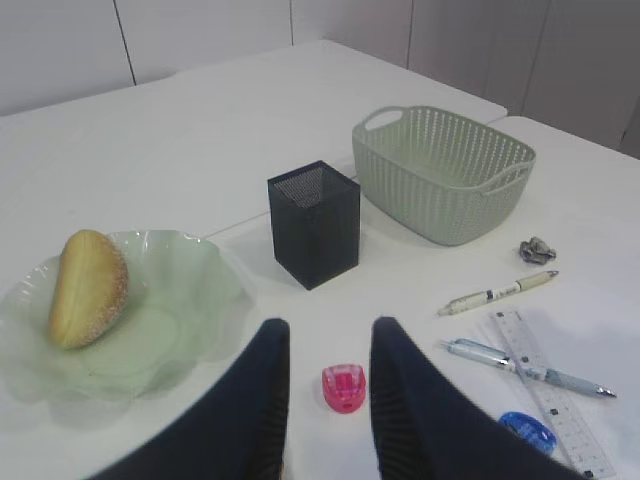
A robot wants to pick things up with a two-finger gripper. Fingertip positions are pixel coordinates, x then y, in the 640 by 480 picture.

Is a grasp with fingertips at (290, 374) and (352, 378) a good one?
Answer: No

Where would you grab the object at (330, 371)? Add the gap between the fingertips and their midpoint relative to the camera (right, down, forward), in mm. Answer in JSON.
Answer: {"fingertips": [[309, 392], [374, 392]], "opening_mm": 56, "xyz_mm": [19, 145, 424]}

